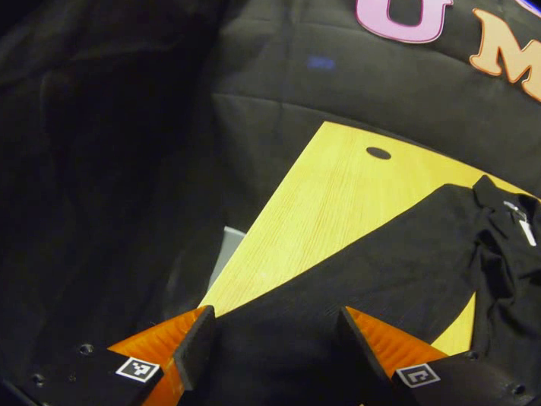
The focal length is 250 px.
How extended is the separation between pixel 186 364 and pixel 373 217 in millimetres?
255

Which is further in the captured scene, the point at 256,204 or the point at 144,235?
the point at 256,204

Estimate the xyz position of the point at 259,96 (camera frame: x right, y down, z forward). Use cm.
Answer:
(-3.9, -39.6, 71.7)

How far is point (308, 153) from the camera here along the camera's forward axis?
400mm

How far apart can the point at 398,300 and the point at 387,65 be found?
68.8 centimetres

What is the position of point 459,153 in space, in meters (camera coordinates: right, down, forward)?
(0.584, -0.185, 0.568)

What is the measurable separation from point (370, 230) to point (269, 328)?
6.42 inches

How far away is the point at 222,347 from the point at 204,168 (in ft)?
2.453

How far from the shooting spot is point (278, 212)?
0.262m

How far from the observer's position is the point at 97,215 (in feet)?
1.297

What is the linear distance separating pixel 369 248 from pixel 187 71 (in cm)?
65.1

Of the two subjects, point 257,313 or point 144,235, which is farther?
point 144,235

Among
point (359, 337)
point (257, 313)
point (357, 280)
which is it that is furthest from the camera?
point (357, 280)

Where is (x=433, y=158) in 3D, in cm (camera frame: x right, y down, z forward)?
(38.2, -12.5, 46.7)

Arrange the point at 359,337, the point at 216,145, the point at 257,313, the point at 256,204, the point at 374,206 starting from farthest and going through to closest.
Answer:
the point at 256,204 > the point at 216,145 > the point at 374,206 > the point at 257,313 > the point at 359,337

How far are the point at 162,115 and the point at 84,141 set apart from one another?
0.832 feet

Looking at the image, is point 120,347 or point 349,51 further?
point 349,51

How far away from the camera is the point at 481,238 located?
217 mm

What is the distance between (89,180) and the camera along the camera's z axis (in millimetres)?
357

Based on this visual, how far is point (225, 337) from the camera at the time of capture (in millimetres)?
137

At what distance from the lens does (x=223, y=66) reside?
674mm

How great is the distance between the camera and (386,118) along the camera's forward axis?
2.057 feet

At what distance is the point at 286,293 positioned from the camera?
173mm
